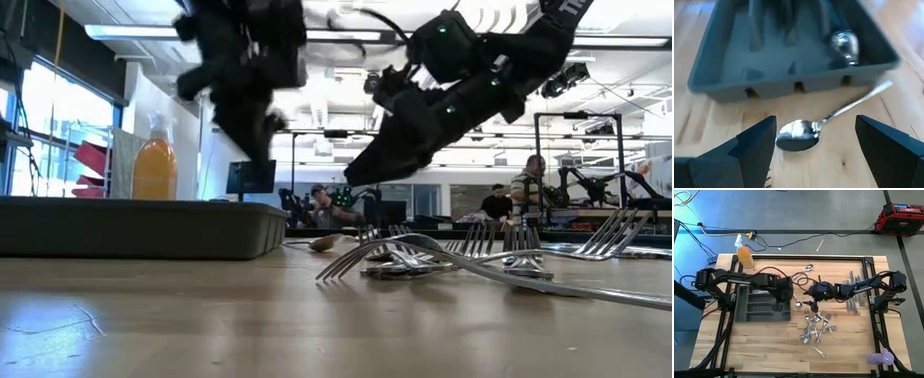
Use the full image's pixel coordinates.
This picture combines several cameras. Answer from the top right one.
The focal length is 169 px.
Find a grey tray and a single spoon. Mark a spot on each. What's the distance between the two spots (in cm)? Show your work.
Grey tray: at (729, 86), depth: about 17.9 cm
Single spoon: at (807, 132), depth: about 17.9 cm
Gap across the image: about 9.7 cm
Depth gap = 17.9 - 17.9 = 0.0 cm
Straight-line distance = sqrt(gap across the image^2 + depth gap^2) = sqrt(9.7^2 + 0.0^2) = 9.7 cm
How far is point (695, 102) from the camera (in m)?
0.225
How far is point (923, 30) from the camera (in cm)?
30.1
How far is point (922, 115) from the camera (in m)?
0.200
